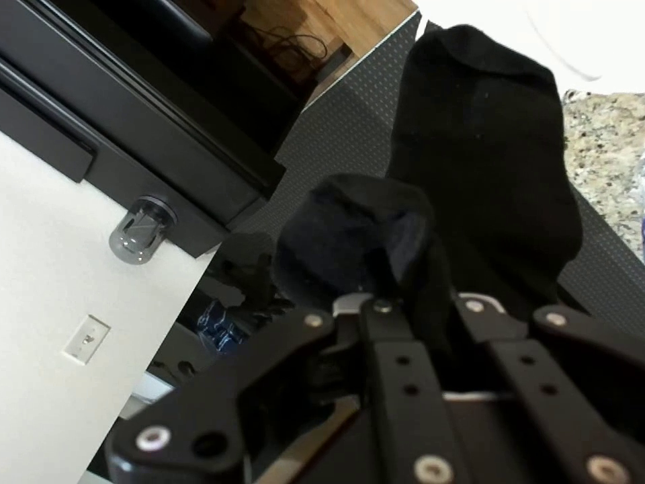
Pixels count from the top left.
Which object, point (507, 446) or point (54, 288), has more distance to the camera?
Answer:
point (54, 288)
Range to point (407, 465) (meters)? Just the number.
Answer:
0.07
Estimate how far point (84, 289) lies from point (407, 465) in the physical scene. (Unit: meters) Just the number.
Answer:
1.41
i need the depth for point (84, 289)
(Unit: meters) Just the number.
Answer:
1.31
